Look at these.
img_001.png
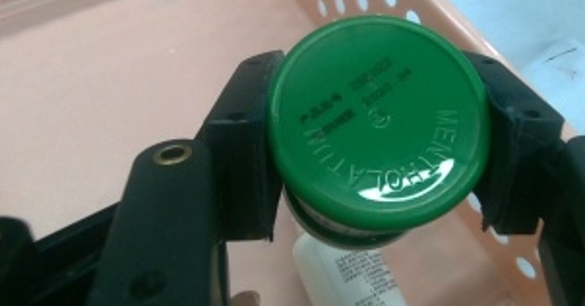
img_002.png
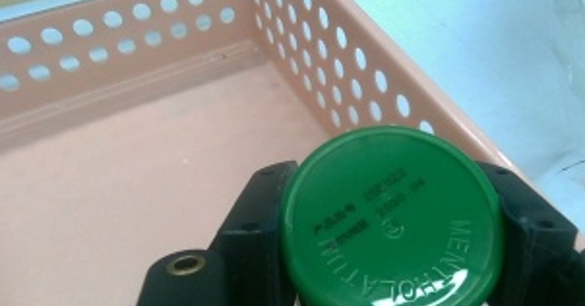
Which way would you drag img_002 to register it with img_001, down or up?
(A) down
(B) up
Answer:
B
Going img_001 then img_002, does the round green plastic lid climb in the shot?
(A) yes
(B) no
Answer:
B
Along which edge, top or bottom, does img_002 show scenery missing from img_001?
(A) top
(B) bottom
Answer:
A
